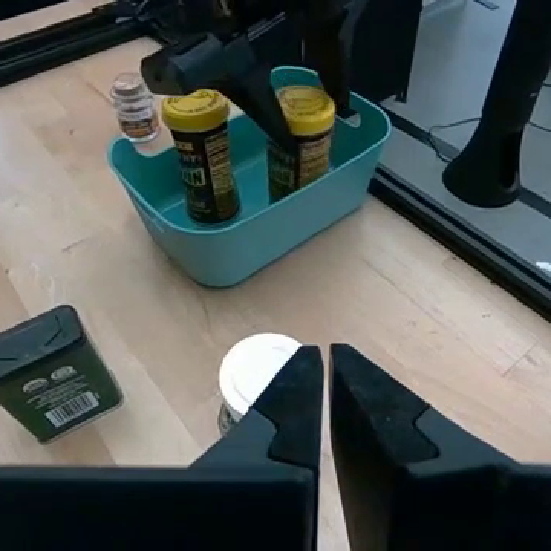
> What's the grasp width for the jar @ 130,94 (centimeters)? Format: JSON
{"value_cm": 3.8}
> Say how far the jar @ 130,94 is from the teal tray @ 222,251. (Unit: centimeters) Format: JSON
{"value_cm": 23.8}
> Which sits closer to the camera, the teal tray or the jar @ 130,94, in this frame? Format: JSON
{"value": "teal tray"}
